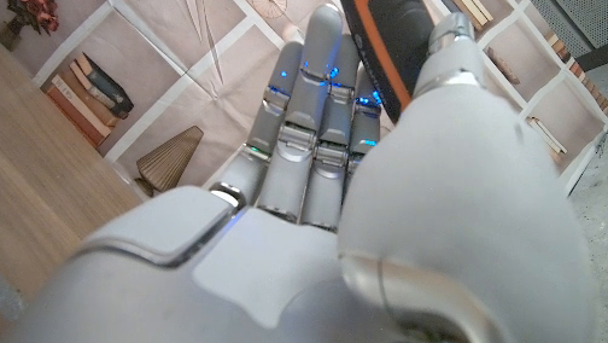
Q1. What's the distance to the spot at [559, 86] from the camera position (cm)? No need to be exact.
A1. 56 cm

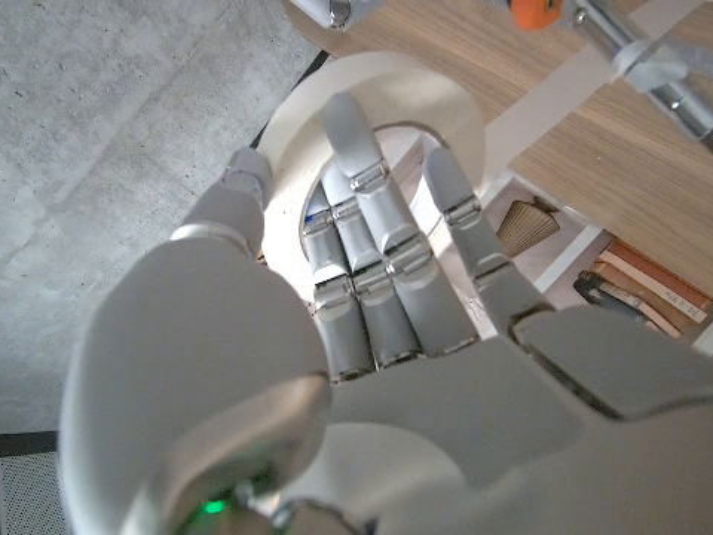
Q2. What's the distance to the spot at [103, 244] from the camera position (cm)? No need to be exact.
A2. 89 cm

